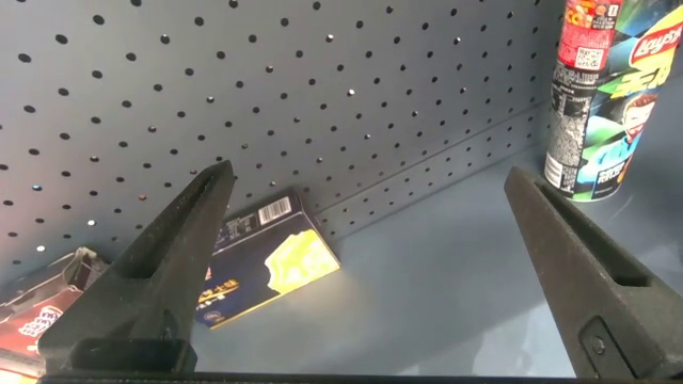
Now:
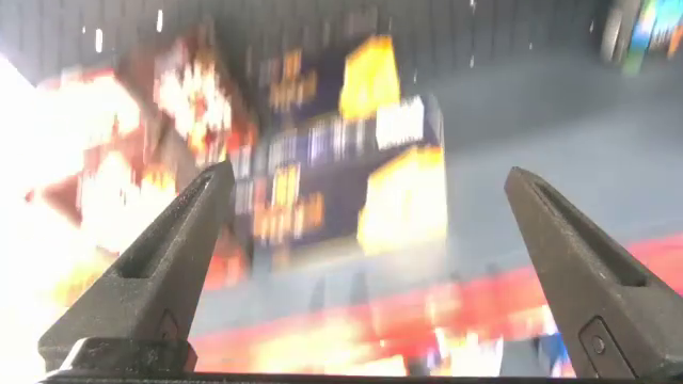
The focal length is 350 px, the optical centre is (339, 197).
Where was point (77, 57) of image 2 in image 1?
out of view
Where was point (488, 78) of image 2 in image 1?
[431, 219]
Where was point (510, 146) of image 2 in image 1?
[471, 333]
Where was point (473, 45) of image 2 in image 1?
[407, 188]
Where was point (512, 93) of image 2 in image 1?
[461, 242]
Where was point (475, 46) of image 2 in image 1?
[410, 188]
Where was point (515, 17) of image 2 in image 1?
[448, 155]
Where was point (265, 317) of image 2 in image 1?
out of view
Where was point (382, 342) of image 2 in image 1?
out of view
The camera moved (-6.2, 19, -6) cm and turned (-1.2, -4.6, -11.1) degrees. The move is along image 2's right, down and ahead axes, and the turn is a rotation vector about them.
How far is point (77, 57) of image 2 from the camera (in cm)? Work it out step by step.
Same point in image 1: out of view, so can't triangulate
Estimated depth: about 42.4 cm
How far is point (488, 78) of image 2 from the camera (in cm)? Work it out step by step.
Same point in image 1: (431, 219)
Lens distortion: small
Without the rotation = (431, 219) rotated by (1.2, 4.6, 11.1) degrees = (456, 233)
Parallax in y = 233 - 78 = 155 px
Pixels from centre = 233 - 197 = 36 px
Depth = (focal length * move down - pixels from centre * move ahead) / parallax = (350 * 19 - 36 * (-6)) / 155 = (6650 - (-216)) / 155 = 6866 / 155 = 44.3 cm
